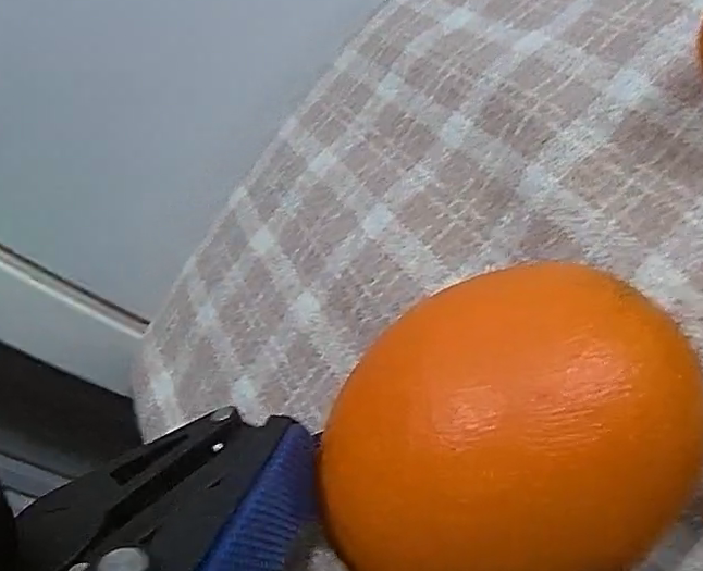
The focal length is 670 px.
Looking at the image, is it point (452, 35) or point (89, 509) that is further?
point (452, 35)

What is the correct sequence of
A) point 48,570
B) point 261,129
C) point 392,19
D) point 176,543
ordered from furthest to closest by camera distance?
1. point 261,129
2. point 392,19
3. point 48,570
4. point 176,543

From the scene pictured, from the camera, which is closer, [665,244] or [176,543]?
[176,543]

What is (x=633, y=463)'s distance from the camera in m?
0.093

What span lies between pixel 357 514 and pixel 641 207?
102mm

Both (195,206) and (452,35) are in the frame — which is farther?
(195,206)

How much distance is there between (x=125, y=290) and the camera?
0.336 meters

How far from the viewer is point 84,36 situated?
0.263 meters

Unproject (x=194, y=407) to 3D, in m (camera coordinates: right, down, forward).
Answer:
(-0.065, 0.048, 0.264)

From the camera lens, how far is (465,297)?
118 mm

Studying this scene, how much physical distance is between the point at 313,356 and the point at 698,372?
13.6 centimetres

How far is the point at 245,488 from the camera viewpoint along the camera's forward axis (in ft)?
0.323

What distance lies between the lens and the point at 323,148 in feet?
0.884

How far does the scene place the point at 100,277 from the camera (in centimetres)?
32.7

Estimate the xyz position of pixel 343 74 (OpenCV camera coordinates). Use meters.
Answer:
(-0.006, -0.092, 0.288)

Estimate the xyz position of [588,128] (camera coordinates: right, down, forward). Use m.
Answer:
(0.065, -0.044, 0.174)

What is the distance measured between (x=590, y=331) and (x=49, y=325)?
0.295 m

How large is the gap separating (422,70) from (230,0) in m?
0.099

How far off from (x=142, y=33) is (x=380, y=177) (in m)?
0.133

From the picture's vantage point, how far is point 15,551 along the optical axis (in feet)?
0.460

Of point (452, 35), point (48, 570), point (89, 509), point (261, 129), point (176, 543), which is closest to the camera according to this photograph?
point (176, 543)

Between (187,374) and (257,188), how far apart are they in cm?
8.6

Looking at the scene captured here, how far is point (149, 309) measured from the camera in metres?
0.347
